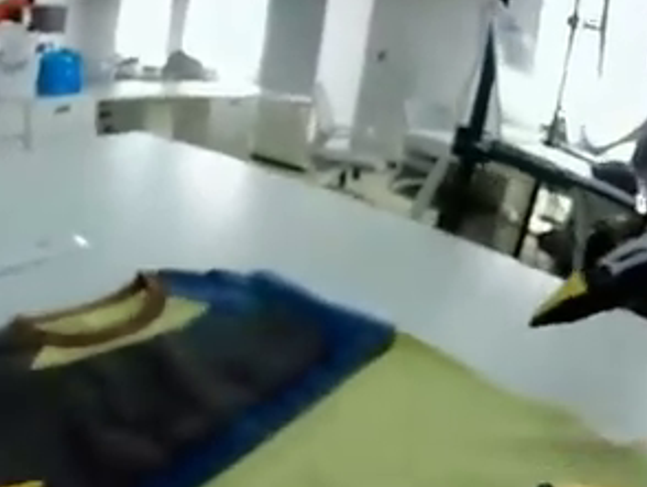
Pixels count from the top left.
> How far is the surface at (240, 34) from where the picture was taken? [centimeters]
481 cm
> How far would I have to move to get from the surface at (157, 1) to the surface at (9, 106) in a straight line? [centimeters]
423 cm
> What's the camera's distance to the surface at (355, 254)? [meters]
0.54 m
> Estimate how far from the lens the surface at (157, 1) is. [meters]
5.19 m
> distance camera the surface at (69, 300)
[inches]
14 in
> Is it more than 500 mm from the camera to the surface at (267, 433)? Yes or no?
no
